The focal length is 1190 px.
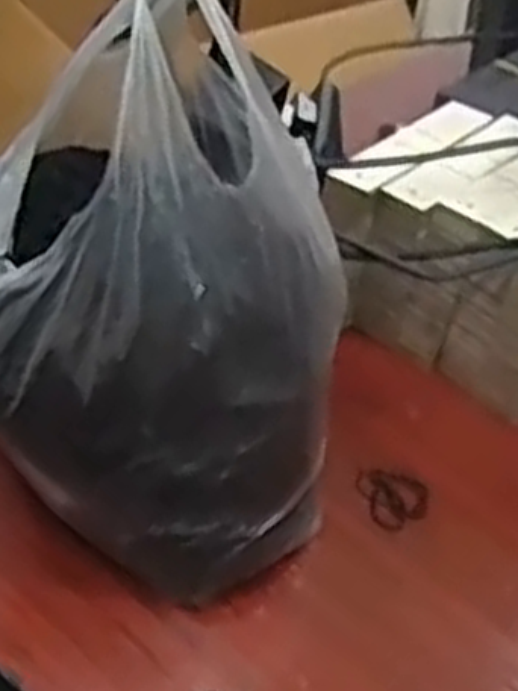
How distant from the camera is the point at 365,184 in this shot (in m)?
0.719

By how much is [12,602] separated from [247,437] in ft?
0.492

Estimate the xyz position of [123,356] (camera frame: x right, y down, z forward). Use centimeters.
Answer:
(-5.9, 0.5, 52.1)

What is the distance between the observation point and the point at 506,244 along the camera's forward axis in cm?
67.3

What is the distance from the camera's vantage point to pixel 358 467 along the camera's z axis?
0.668 meters

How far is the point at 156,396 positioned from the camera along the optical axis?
530mm

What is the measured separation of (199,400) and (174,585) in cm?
10.7

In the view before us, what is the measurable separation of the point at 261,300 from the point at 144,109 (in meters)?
0.094

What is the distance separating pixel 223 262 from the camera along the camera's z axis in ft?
1.697

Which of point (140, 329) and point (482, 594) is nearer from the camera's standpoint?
point (140, 329)

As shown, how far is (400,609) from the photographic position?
1.989 feet

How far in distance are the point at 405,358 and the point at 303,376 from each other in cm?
21.0

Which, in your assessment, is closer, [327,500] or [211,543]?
[211,543]

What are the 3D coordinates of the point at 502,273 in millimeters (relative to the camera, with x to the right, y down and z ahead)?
(134, -38, 688)

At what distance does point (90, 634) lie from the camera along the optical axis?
1.895 ft

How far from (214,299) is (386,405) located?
0.227 metres

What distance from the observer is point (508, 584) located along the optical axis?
0.622 meters

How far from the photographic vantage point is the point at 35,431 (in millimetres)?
544

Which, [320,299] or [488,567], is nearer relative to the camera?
[320,299]

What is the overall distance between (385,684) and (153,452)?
0.167 m

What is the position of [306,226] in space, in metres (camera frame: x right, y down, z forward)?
(0.021, -0.052, 0.555)
